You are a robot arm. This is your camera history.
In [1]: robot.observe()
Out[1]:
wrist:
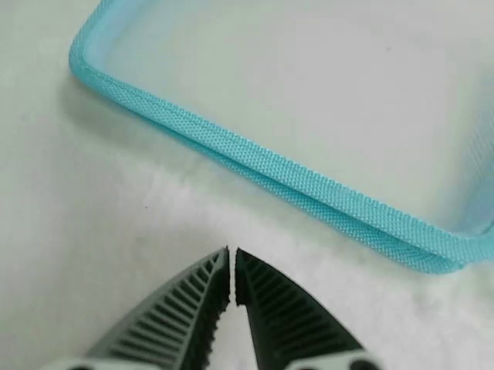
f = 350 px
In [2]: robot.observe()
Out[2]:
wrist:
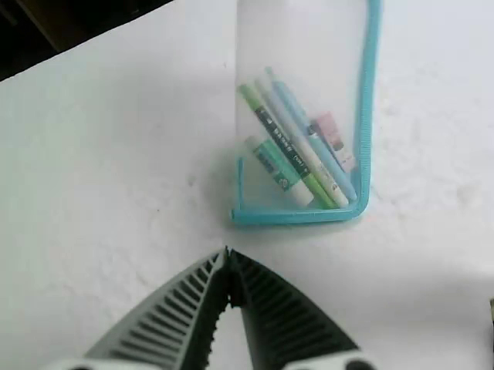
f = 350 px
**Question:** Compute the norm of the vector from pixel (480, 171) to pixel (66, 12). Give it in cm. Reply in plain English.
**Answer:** 152.2 centimeters or so.

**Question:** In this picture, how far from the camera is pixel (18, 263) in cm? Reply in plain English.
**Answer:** 37.5 centimeters or so.

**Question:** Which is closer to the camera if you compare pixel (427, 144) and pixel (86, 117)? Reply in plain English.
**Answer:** Should be pixel (427, 144).

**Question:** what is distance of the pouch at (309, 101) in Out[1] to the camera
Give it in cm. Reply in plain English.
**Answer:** Somewhere near 18.7 centimeters.

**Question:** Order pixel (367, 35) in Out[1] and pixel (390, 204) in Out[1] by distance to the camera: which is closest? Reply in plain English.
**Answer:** That's pixel (390, 204) in Out[1].

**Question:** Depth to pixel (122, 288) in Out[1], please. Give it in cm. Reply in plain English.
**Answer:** Pixel (122, 288) in Out[1] sits about 17.4 centimeters away.

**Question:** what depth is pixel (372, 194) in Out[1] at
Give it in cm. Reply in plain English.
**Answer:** 16.9 centimeters.

